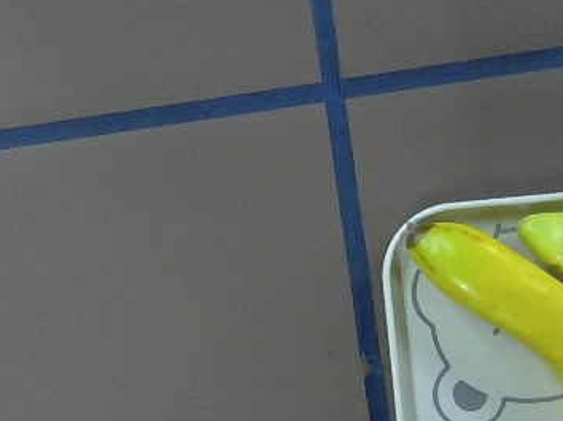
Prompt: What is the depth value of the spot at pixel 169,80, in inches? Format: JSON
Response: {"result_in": 14}

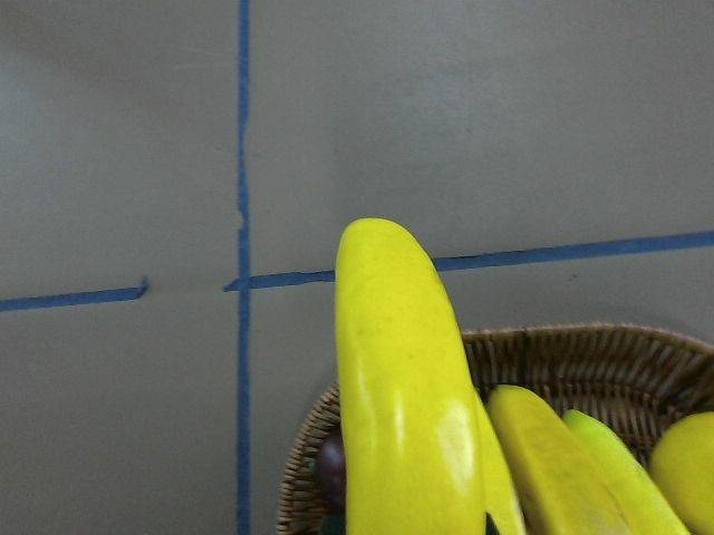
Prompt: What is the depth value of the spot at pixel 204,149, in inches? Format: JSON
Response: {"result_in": 17}

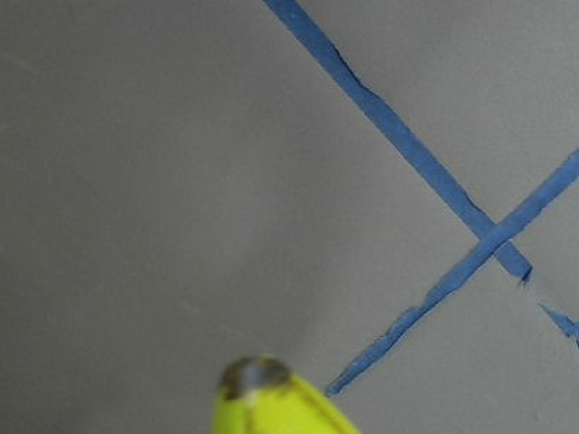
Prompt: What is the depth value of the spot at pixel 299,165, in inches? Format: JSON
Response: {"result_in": 12}

